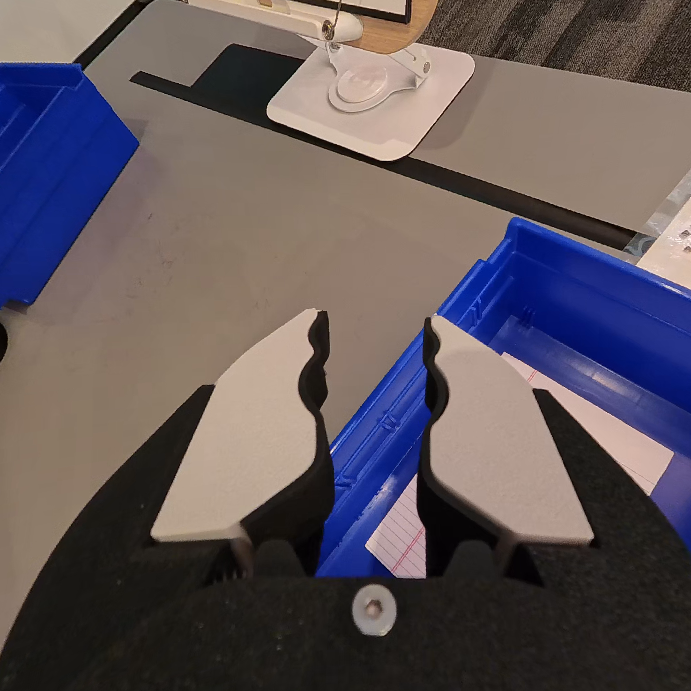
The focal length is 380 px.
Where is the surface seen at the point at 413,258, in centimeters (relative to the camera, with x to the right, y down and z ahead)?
(6.7, -8.2, 35.3)

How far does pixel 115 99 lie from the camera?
63.6 centimetres

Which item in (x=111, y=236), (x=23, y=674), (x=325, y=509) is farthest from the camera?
(x=111, y=236)

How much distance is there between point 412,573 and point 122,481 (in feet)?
0.803

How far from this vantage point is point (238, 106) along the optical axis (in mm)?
527

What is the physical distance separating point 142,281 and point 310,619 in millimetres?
483

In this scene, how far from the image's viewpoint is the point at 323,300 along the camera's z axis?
1.211 ft

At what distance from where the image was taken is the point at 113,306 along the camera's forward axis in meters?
0.462

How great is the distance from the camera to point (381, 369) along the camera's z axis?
1.063ft

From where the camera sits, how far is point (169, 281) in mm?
446

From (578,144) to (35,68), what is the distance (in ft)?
2.144

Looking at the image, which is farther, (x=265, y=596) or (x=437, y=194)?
(x=437, y=194)

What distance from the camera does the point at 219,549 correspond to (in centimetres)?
6.1

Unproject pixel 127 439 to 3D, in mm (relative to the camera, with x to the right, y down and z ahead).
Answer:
(-207, 92, 385)

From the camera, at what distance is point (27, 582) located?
36.4cm

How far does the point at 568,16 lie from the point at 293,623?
6.594 feet

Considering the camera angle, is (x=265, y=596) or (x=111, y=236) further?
(x=111, y=236)

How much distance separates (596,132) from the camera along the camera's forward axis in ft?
1.105

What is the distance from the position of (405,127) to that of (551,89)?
0.152m

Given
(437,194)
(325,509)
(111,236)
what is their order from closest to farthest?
(325,509) → (437,194) → (111,236)

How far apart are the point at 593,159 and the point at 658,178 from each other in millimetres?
55

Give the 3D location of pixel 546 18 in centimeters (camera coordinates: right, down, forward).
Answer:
(77.3, -124.3, 138.4)
